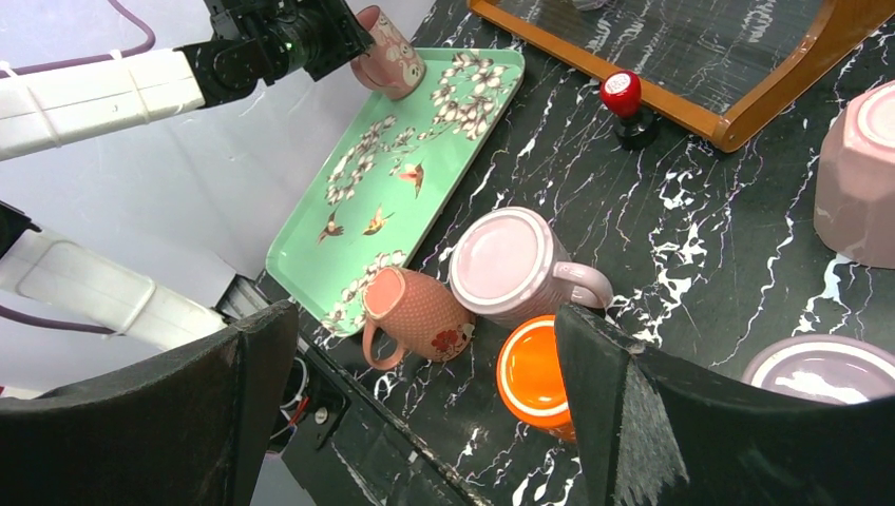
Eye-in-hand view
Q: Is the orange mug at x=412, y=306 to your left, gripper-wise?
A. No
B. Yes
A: B
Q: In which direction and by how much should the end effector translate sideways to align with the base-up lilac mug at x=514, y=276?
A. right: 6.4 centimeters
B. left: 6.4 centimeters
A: A
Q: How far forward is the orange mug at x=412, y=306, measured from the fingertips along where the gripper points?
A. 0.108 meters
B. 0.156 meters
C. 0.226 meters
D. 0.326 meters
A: B
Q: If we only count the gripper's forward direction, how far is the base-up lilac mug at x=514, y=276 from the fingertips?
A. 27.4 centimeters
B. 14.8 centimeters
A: B
